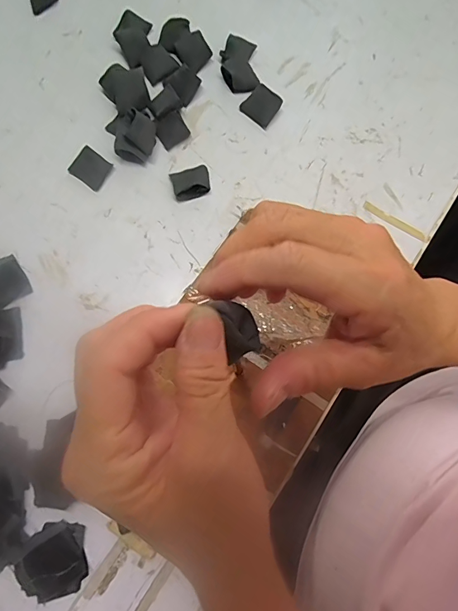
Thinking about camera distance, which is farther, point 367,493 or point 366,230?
point 367,493

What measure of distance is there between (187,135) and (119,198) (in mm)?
112

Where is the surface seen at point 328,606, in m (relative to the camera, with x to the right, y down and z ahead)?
(0.078, 0.237, 0.300)

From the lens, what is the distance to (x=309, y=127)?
46.1 cm

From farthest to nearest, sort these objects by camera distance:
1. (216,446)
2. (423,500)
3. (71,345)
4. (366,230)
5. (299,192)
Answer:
1. (299,192)
2. (71,345)
3. (423,500)
4. (366,230)
5. (216,446)

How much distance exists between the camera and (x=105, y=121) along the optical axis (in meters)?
0.47

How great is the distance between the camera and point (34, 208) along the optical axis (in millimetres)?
444

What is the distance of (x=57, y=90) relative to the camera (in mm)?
485

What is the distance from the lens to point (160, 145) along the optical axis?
460 millimetres

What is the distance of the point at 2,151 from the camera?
0.46 meters

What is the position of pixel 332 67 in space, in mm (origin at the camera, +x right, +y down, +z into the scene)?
(128, -295, 485)

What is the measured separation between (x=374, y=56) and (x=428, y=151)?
147 mm

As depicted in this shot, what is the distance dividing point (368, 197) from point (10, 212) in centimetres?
40.2

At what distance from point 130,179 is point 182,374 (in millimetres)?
372

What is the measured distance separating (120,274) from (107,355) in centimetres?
30.2

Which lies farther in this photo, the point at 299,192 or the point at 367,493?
the point at 299,192

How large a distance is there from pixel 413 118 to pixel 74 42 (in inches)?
17.00

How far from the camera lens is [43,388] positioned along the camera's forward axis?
38.5 centimetres

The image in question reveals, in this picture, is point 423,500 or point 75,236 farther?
point 75,236

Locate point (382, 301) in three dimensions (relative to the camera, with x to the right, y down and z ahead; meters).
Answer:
(0.057, -0.002, 0.142)

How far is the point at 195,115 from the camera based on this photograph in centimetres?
46.9

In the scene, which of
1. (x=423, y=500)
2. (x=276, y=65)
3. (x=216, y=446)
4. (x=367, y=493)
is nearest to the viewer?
(x=216, y=446)

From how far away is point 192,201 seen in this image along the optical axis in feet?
1.45
